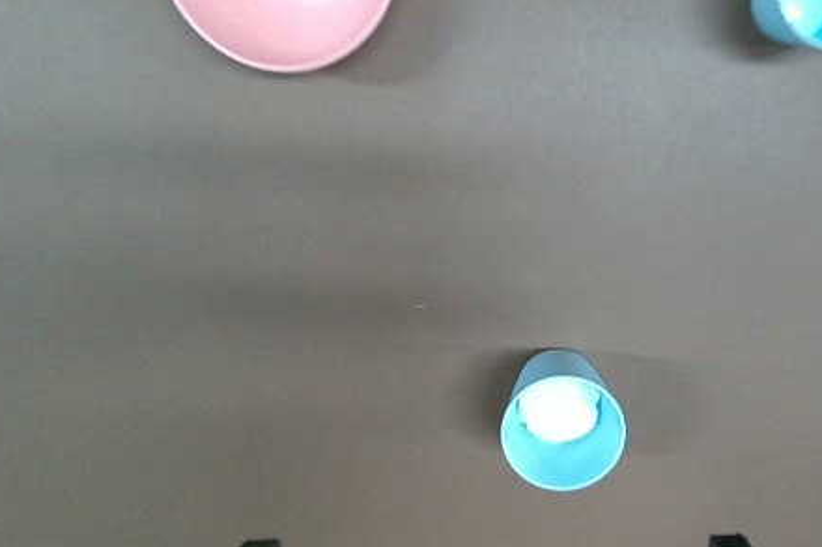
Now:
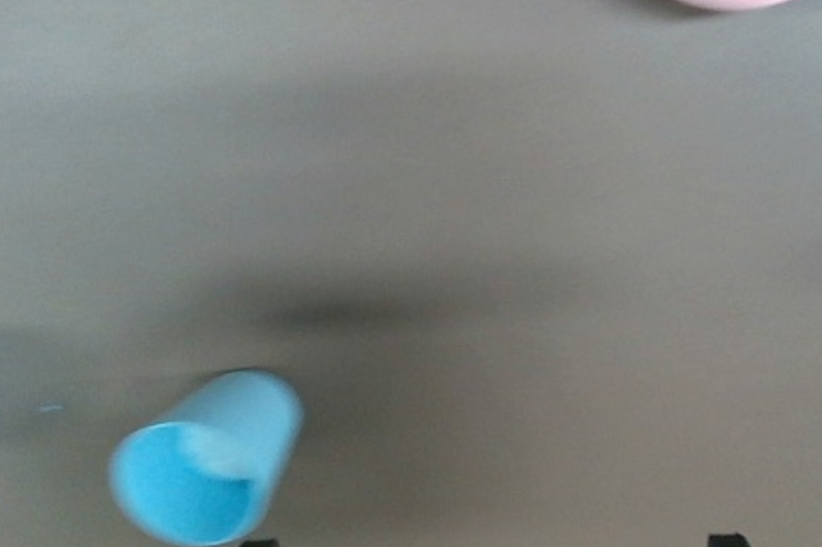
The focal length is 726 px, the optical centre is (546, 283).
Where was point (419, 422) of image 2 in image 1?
[39, 384]
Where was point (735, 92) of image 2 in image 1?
[309, 139]
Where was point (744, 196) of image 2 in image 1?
[317, 223]
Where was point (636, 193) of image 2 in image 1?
[230, 208]
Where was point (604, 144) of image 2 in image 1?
[205, 165]
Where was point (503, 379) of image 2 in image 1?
[115, 354]
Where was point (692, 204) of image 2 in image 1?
[275, 223]
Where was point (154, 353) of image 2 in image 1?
out of view
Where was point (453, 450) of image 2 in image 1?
[68, 413]
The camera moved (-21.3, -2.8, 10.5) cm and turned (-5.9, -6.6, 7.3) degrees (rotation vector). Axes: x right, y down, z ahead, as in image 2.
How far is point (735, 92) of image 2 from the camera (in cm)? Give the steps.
In image 1: (309, 139)
Lens distortion: small
Without the rotation = (309, 139) rotated by (5.9, 6.6, -7.3) degrees = (373, 92)
Shift in x = 373 - 735 = -362 px
Pixels from centre = 373 - 546 = -173 px
Depth = (focal length * move right - pixels from centre * move ahead) / shift = (726 * (-21.3) - (-173) * 10.5) / (-362) = (-15463.8 - (-1816.5)) / (-362) = -13647.3 / (-362) = 37.7 cm
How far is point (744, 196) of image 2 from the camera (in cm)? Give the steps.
In image 1: (317, 223)
Lens distortion: small
Without the rotation = (317, 223) rotated by (5.9, 6.6, -7.3) degrees = (394, 174)
Shift in x = 394 - 744 = -350 px
Pixels from centre = 394 - 546 = -152 px
Depth = (focal length * move right - pixels from centre * move ahead) / shift = (726 * (-21.3) - (-152) * 10.5) / (-350) = (-15463.8 - (-1596)) / (-350) = -13867.8 / (-350) = 39.6 cm
